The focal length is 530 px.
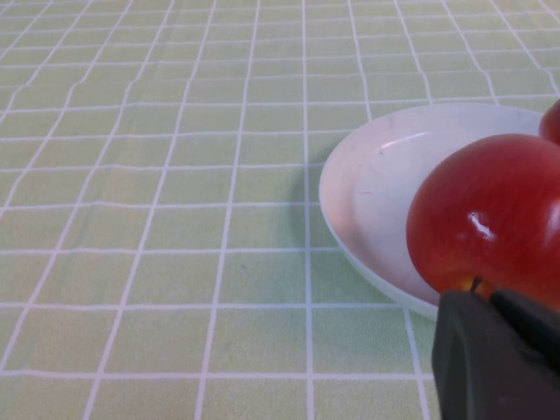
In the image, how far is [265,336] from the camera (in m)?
0.261

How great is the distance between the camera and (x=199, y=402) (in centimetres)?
23.7

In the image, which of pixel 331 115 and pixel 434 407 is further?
pixel 331 115

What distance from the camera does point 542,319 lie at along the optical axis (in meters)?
0.089

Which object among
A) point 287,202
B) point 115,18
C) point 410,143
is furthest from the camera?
point 115,18

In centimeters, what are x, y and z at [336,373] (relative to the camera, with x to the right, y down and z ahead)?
(2.7, 6.9, 24.4)

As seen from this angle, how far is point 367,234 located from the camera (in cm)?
30.4

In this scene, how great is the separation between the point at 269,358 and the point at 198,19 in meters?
0.421

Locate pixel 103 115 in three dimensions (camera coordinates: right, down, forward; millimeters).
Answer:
(-137, -84, 422)

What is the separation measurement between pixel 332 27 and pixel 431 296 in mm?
345

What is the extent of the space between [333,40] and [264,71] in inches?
3.33

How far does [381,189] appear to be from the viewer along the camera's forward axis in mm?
333

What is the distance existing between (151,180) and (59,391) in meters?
0.155

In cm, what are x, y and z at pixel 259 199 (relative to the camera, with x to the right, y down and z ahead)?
(-1.1, -1.5, 33.7)

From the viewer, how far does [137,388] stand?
0.800 ft

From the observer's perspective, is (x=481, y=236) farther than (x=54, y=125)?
No

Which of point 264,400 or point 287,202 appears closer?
point 264,400

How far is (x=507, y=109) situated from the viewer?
0.358 metres

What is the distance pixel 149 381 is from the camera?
24.6 centimetres

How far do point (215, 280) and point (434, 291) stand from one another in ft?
0.377

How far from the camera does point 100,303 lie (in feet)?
0.923

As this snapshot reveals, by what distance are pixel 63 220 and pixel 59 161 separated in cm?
6.8

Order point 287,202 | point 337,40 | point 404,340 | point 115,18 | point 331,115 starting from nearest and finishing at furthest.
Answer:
point 404,340, point 287,202, point 331,115, point 337,40, point 115,18
